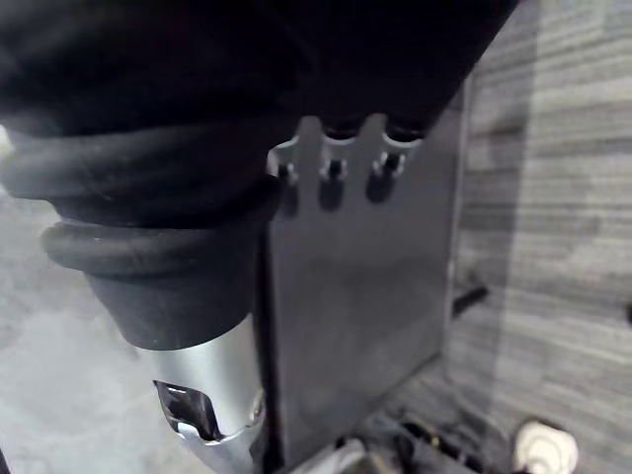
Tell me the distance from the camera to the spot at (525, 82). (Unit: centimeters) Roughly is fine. 49 centimetres
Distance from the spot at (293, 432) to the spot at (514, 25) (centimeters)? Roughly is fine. 70 centimetres
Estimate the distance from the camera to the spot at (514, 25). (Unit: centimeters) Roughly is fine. 48 centimetres
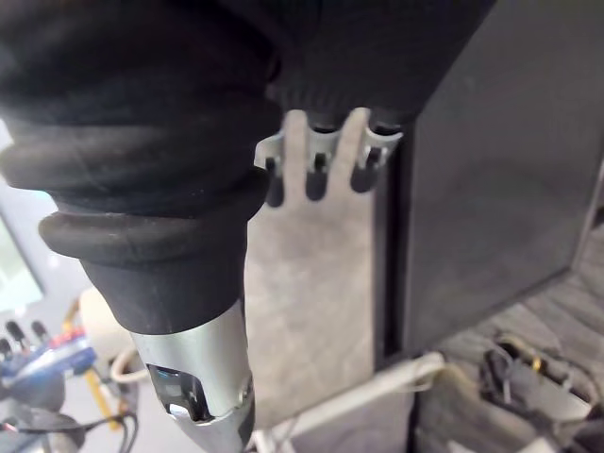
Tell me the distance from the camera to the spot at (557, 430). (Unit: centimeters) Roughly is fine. 63 centimetres
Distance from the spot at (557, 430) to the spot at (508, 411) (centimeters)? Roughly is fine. 15 centimetres
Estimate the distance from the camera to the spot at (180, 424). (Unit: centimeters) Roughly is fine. 9 centimetres
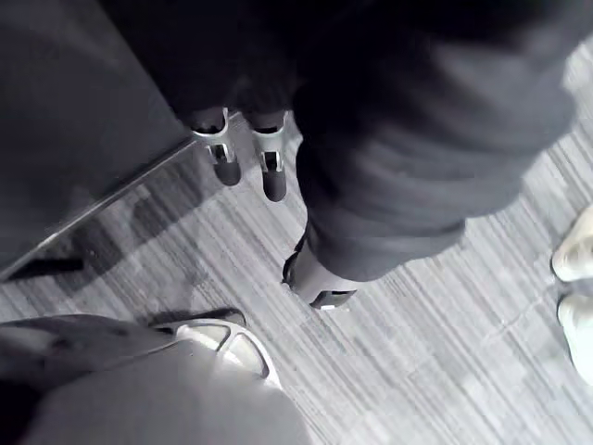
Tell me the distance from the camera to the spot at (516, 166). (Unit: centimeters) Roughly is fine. 6 centimetres
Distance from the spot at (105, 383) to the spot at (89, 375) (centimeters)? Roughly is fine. 1 centimetre
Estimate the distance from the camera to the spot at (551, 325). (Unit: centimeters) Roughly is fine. 60 centimetres
